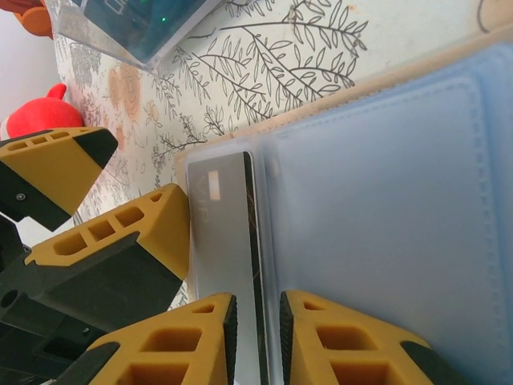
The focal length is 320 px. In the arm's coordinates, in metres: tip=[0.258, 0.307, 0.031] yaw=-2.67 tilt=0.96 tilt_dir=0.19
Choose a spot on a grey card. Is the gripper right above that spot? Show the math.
Grey card: at (220, 233)
Where the gripper would land: (288, 294)
Gap right in the image ≈ -0.041 m
Gap up in the image ≈ 0.008 m
Image right, in the arm's axes = (cos(yaw), sin(yaw)) = (cos(-2.67), sin(-2.67)) = (-0.891, -0.454)
Image up, in the arm's axes = (-sin(yaw), cos(yaw)) = (0.454, -0.891)
Move = gap right × image right + gap up × image up = -0.041 × (-0.891, -0.454) + 0.008 × (0.454, -0.891) = (0.040, 0.011) m
Target = tip + move = (0.258, 0.307) + (0.040, 0.011) = (0.298, 0.318) m
Length of the move = √(0.040² + 0.011²) = 0.041 m
Lined up (within 0.02 m)? 0.041 ≥ 0.02, so no
